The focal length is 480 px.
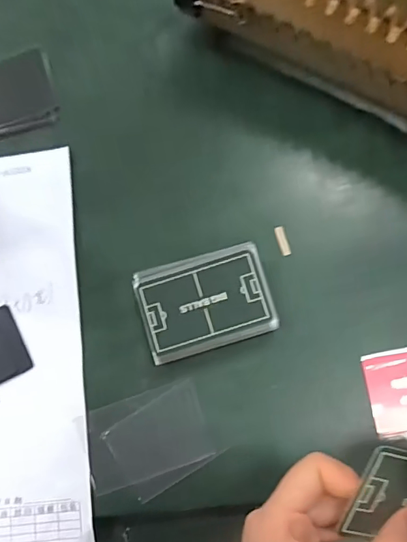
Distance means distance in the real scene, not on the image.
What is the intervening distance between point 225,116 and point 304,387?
0.691 feet

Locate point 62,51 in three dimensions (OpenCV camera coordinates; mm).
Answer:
(-109, -161, 442)

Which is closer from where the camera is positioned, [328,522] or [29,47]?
[328,522]

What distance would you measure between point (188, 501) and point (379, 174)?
0.898 ft

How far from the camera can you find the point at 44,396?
0.336 m

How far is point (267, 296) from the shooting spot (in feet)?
1.078

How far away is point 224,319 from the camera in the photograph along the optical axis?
0.327m

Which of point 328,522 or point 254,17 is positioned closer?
point 328,522

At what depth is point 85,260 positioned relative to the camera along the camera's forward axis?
0.371 meters

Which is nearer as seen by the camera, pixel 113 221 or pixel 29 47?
pixel 113 221

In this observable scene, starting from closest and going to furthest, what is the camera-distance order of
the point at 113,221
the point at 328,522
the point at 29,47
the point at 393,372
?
the point at 328,522 → the point at 393,372 → the point at 113,221 → the point at 29,47

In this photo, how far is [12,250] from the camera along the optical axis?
15.10 inches

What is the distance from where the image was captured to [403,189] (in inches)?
14.31

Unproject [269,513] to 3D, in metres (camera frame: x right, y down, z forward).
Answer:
(0.033, 0.119, 0.210)

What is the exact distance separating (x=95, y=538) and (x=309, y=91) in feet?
1.182

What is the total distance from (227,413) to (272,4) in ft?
0.883

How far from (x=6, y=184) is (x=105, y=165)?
8.0cm

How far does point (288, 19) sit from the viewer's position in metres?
0.364

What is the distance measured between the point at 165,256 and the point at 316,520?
216mm

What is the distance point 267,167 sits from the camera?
1.255 feet

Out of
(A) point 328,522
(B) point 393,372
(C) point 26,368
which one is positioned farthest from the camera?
(C) point 26,368

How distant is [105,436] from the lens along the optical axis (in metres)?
0.319

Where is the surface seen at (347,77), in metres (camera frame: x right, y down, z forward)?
(0.101, -0.125, 0.371)
